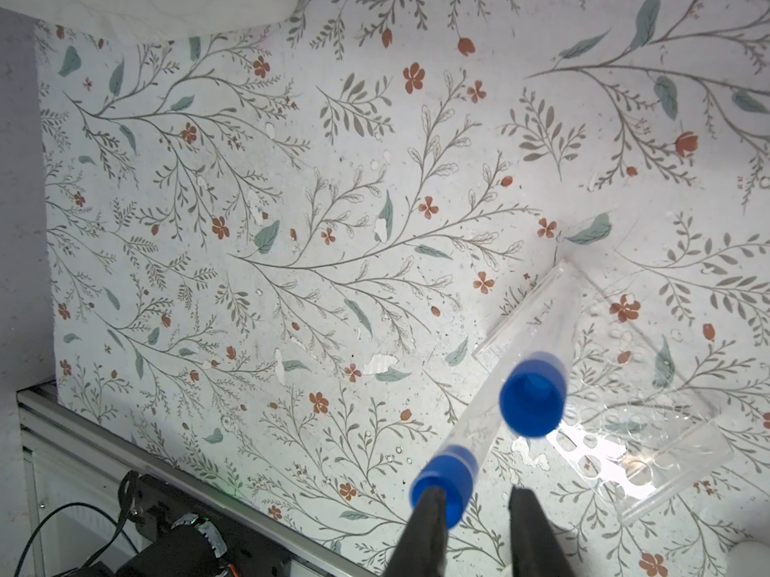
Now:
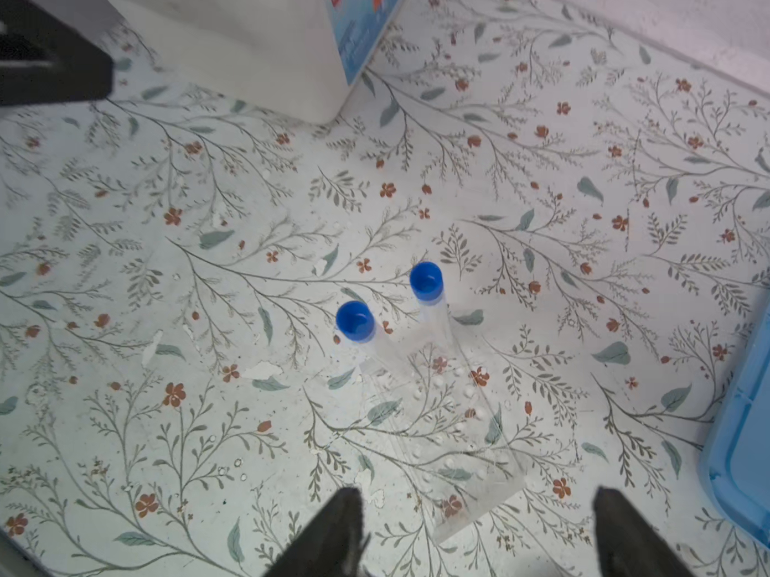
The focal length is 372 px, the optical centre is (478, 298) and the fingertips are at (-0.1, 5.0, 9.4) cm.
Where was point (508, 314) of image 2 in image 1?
[650, 205]
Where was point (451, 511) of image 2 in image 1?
[630, 465]
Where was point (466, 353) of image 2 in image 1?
[598, 283]
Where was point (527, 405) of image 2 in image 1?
[706, 328]
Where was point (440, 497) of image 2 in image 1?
[612, 453]
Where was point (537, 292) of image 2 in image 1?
[692, 150]
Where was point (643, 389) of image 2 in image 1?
out of view
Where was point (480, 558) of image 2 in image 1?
[675, 504]
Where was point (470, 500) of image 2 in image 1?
[650, 451]
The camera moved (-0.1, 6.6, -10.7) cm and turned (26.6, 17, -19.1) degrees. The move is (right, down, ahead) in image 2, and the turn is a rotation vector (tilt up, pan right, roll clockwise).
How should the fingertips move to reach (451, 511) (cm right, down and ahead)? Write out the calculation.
In image 1: (630, 465)
Lens distortion: small
Without the rotation = (630, 465) rotated by (-26.6, -17, 19.1) degrees = (431, 772)
Disparity in y = 772 − 511 = 261 px
Pixels from centre = 772 − 298 = 474 px
Depth = (focal length × move down − pixels from centre × move ahead) ÷ disparity = (372 × 6.6 − 474 × (-10.7)) ÷ 261 = (2455.2 − (-5071.8)) ÷ 261 = 7527 ÷ 261 = 28.8 cm
Right of the camera ≈ -2.0 cm
Down from the camera ≈ 15.5 cm
Offset = (right, down, depth) − fingertips = (-2.0, 15.5, 28.8) − (-0.1, 5.0, 9.4) = (-1.9, 10.5, 19.4) cm
Between the fingers? no
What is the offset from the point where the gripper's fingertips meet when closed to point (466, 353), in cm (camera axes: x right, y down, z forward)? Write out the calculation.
In image 1: (598, 283)
Lens distortion: small
Without the rotation = (598, 283) rotated by (-26.6, -17, 19.1) degrees = (458, 486)
Disparity in y = 486 − 353 = 133 px
Pixels from centre = 486 − 298 = 188 px
Depth = (focal length × move down − pixels from centre × move ahead) ÷ disparity = (372 × 6.6 − 188 × (-10.7)) ÷ 133 = (2455.2 − (-2011.6)) ÷ 133 = 4466.8 ÷ 133 = 33.6 cm
Right of the camera ≈ -1.1 cm
Down from the camera ≈ 4.7 cm
Offset = (right, down, depth) − fingertips = (-1.1, 4.7, 33.6) − (-0.1, 5.0, 9.4) = (-1.0, -0.3, 24.2) cm
Between the fingers? no
